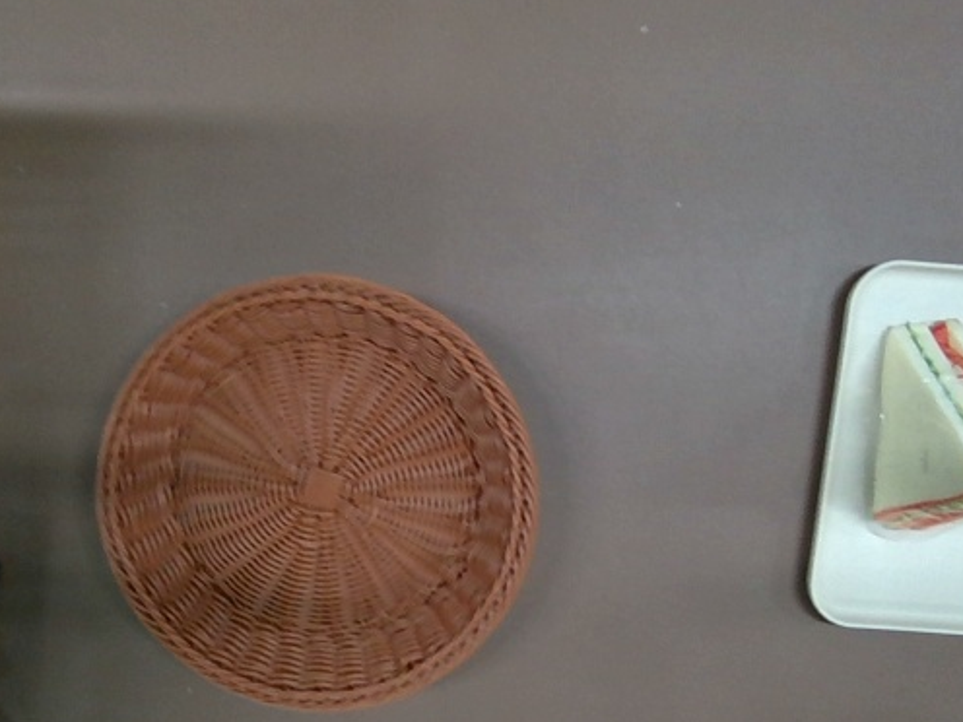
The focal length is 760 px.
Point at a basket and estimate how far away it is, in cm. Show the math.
Position in the image: (317, 488)
Endpoints: (163, 337), (474, 649)
Apparent size = √((474 - 163)² + (649 - 337)²) = 441 px
True size ≈ 29.1 cm
Depth = focal length × true size / apparent size = 760 × 29.1 / 441 = 50.1 cm
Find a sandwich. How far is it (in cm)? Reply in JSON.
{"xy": [956, 455], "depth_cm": 46.7}
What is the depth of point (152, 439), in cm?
51.7
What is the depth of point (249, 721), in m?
0.57
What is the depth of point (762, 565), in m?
0.56
